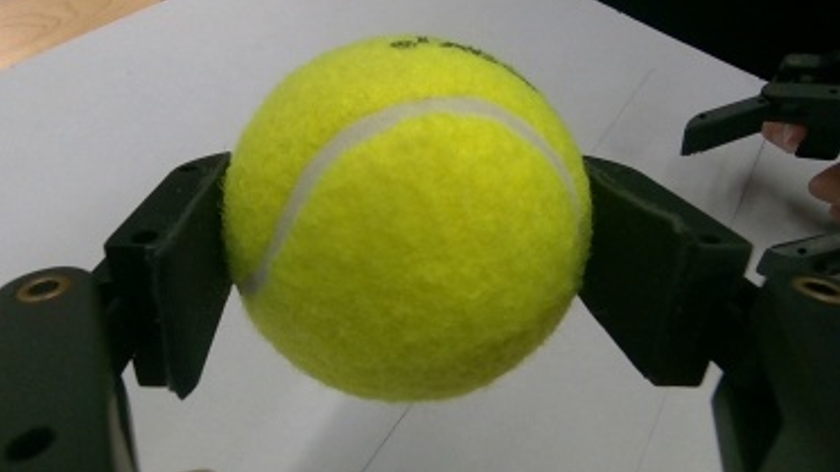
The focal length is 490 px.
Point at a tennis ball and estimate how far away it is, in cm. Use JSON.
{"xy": [409, 199], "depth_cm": 5.9}
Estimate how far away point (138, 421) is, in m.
0.191
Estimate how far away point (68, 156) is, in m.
0.260
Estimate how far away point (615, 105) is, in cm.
35.8
